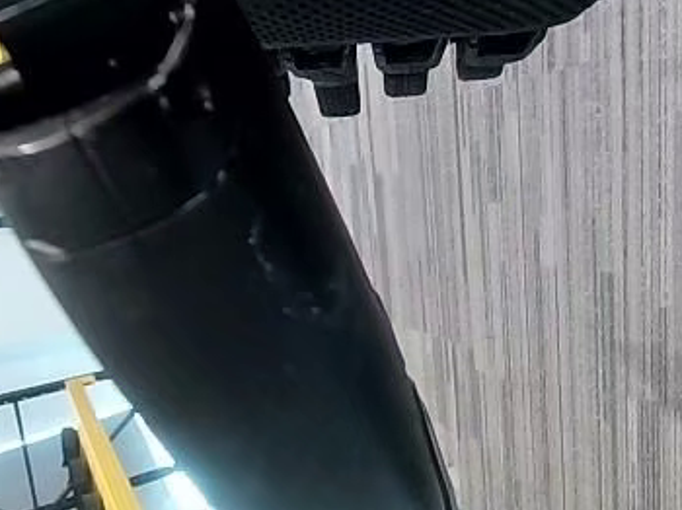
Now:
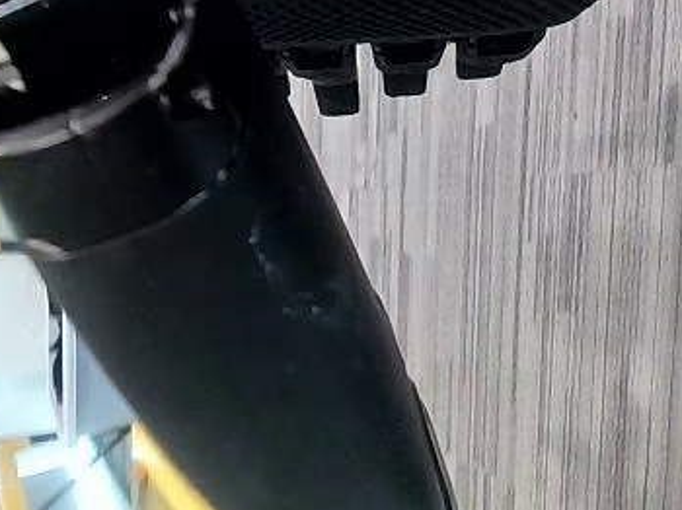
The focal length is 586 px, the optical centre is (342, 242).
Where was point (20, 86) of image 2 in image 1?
on the gripper
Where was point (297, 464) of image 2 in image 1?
on the gripper
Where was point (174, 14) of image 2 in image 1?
on the gripper
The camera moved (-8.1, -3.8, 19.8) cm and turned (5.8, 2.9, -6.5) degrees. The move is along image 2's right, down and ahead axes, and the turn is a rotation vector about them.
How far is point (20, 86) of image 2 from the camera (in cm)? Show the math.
Match in image 1: it moves with the camera, so can't triangulate
Depth ≈ 5.6 cm
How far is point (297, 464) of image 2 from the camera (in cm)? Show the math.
Match in image 1: it moves with the camera, so can't triangulate
Depth ≈ 7.0 cm
